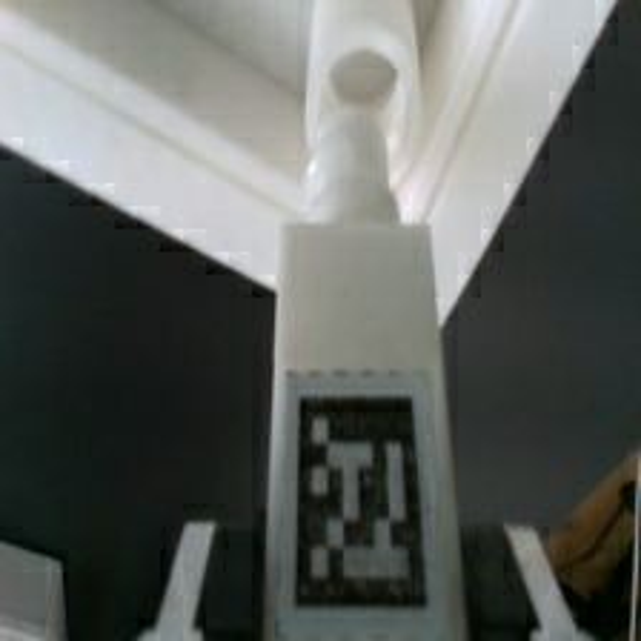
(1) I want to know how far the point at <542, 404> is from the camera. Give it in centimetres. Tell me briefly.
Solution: Roughly 22.6 cm from the viewpoint.
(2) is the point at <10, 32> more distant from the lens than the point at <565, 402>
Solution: No
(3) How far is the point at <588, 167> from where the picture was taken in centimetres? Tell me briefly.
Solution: The camera is 16.6 cm from the point at <588, 167>.
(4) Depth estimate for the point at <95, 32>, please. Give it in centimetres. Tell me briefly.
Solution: The camera is 12.8 cm from the point at <95, 32>.
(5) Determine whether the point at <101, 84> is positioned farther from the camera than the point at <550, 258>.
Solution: No
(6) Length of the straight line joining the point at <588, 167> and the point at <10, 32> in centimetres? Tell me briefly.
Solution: About 18.7 cm apart.
